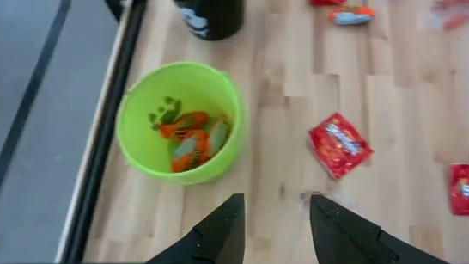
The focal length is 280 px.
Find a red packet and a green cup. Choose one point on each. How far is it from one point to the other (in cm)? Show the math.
Red packet: pixel (341, 150), depth ≈ 40.7 cm
Green cup: pixel (191, 82), depth ≈ 37.2 cm
Difference in the image plane ≈ 23.0 cm
Depth difference = 40.7 - 37.2 = 3.5 cm
Total distance = √(difference in the image plane² + depth difference²) = √(23.0² + 3.5²) = 23.3 cm
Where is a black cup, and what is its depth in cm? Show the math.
Location: (213, 16)
Opposite edges: (184, 20), (242, 20)
Size in pixels = 242 - 184 = 58 px
Real size ≈ 9.7 cm
Depth = focal length × real size / size in pixels = 280 × 9.7 / 58 = 46.8 cm
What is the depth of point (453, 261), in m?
0.35
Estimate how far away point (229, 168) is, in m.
0.42
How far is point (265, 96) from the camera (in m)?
0.45
